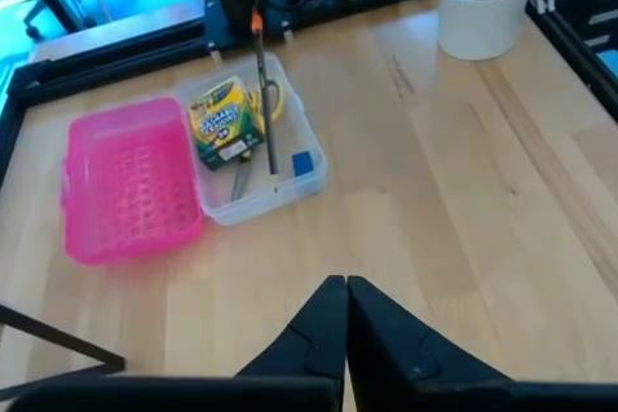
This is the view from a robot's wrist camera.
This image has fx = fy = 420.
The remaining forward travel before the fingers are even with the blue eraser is 361 millimetres.
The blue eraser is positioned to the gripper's left.
